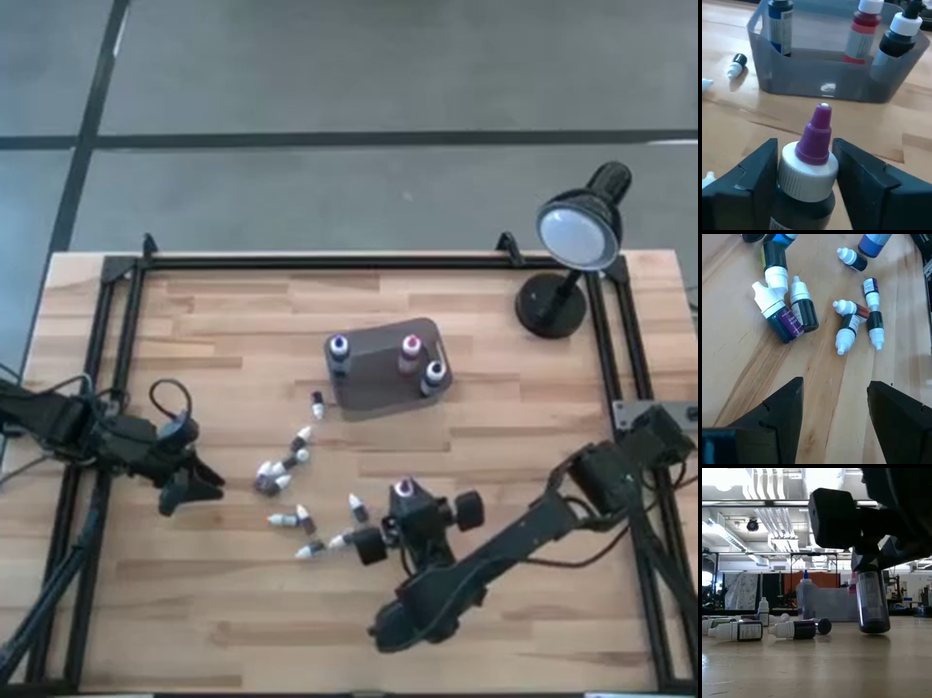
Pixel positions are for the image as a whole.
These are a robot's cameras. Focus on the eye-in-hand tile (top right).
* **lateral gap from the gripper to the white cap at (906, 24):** 107 millimetres to the right
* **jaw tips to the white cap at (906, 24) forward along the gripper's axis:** 131 millimetres
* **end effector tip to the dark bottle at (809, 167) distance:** 24 millimetres
